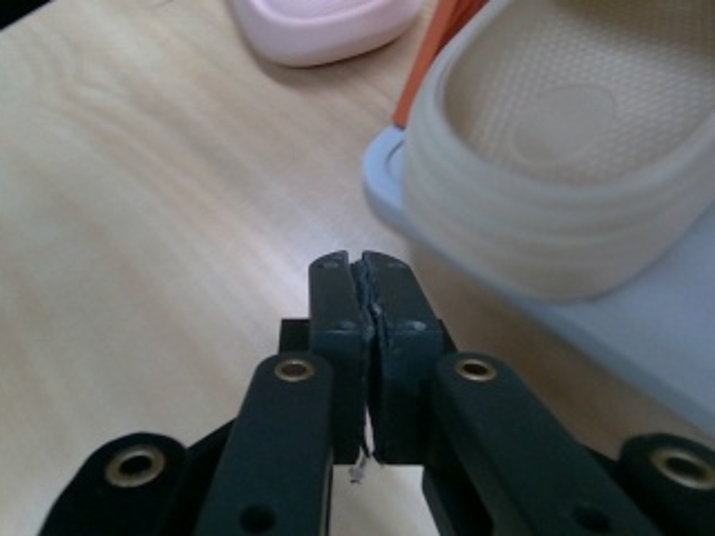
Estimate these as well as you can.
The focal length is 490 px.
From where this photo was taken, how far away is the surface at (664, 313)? 155 mm
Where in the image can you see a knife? I can't tell, because I don't see any knife.
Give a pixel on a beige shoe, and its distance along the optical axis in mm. (561, 146), 148 mm
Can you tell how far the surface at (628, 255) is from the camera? 137 mm
